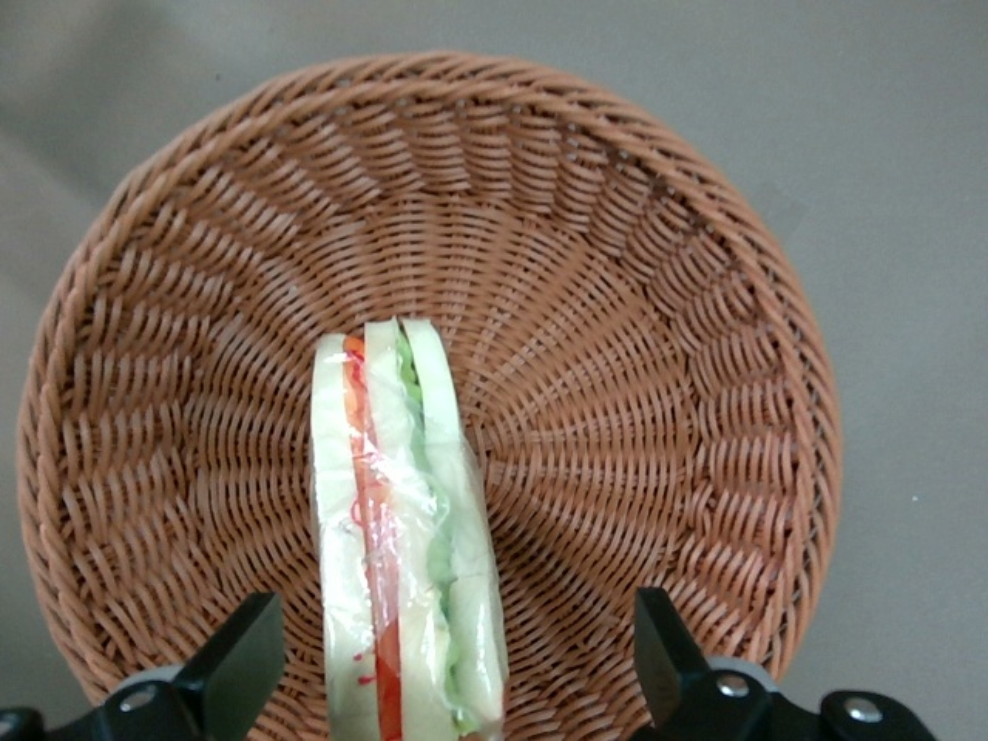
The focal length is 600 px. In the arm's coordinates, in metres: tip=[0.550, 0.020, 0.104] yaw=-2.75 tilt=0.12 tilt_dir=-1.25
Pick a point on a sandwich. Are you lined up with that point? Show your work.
Sandwich: at (405, 541)
Spot straight below the gripper: (455, 565)
Error right in the picture ≈ -0.015 m
Error up in the picture ≈ 0.005 m
Picture right, in the arm's axes = (cos(yaw), sin(yaw)) = (cos(-2.75), sin(-2.75)) = (-0.924, -0.382)
Picture up, in the arm's axes = (-sin(yaw), cos(yaw)) = (0.382, -0.924)
Move = error right × picture right + error up × picture up = -0.015 × (-0.924, -0.382) + 0.005 × (0.382, -0.924) = (0.016, 0.001) m
Target = tip + move = (0.550, 0.020) + (0.016, 0.001) = (0.566, 0.021) m
Length of the move = √(0.016² + 0.001²) = 0.016 m
Lined up (within 0.02 m)? 0.016 < 0.02, so yes
